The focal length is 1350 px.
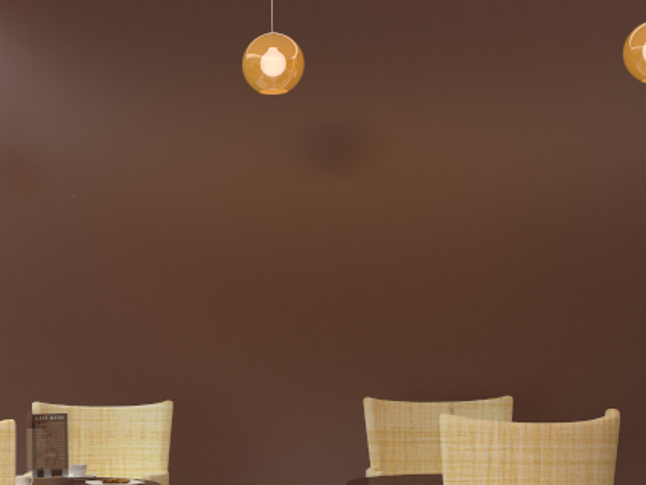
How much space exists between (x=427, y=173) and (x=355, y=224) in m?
0.50

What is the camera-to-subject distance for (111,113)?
801 centimetres

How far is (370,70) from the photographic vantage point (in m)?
7.94

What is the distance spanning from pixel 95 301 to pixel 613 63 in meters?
3.20

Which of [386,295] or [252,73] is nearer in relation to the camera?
[252,73]

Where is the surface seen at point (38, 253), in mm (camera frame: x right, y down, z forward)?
(-1692, 66, 7938)

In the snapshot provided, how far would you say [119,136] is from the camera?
315 inches

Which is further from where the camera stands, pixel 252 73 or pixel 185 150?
pixel 185 150

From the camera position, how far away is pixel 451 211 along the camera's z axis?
7.80 meters

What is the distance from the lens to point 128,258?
26.0 ft

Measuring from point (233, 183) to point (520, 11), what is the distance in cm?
187

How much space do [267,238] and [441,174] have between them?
1054mm

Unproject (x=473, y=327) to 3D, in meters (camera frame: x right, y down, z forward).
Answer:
(0.83, 0.48, 7.73)

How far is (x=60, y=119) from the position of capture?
801 centimetres

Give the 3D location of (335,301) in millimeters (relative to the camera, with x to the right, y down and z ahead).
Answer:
(69, 340, 7859)

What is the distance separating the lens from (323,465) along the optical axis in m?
7.79

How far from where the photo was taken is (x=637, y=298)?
7.50m

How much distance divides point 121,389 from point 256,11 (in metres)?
2.37

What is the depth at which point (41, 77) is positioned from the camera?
8.03 metres

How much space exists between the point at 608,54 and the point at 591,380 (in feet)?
5.82
